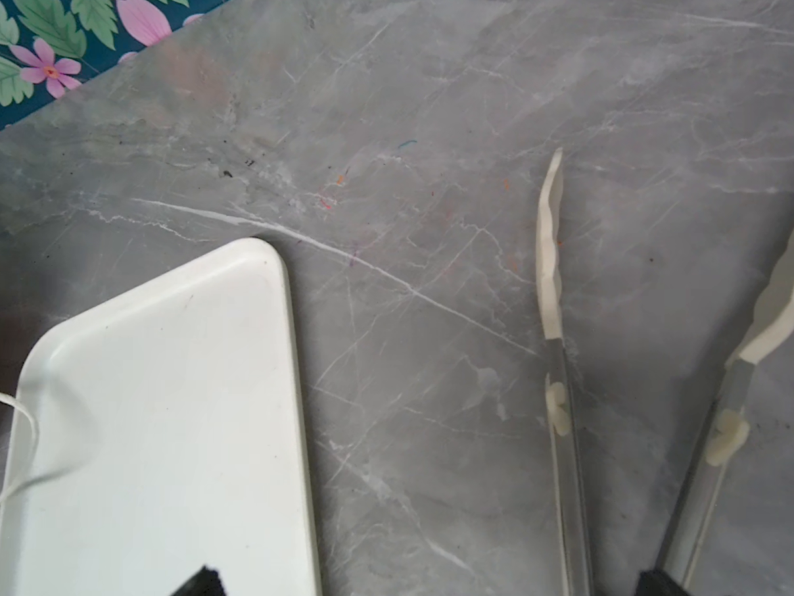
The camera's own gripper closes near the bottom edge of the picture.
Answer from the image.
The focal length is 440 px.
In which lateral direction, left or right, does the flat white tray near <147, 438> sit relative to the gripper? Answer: Left
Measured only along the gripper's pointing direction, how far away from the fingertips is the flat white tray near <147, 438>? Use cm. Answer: 16.0 cm
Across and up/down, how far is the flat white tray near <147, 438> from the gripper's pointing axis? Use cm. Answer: Left: 17.0 cm, down: 8.7 cm
